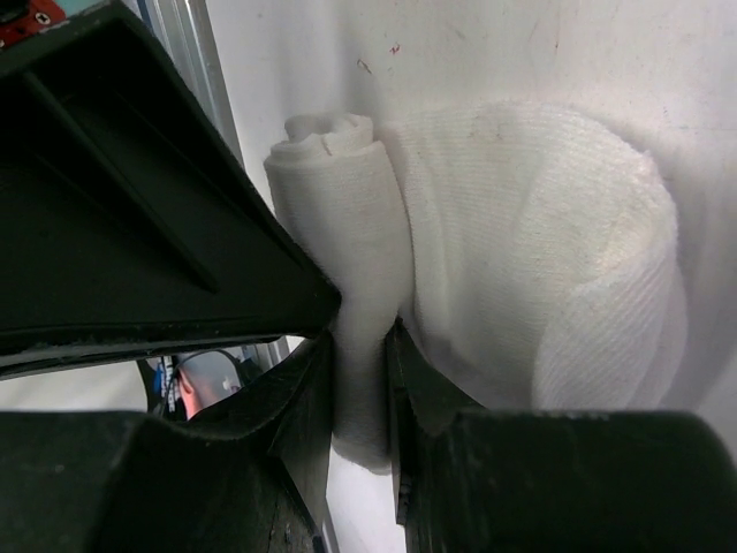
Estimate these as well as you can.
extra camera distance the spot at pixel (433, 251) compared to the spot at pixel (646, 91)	5.4 centimeters.
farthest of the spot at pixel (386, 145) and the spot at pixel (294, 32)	The spot at pixel (294, 32).
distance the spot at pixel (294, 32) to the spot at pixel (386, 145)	5.7 centimeters.
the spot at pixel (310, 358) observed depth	10.7 centimeters.
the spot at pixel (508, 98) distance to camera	9.5 centimeters.
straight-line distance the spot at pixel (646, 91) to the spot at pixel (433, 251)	6.5 centimeters.
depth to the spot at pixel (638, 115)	7.7 centimeters.
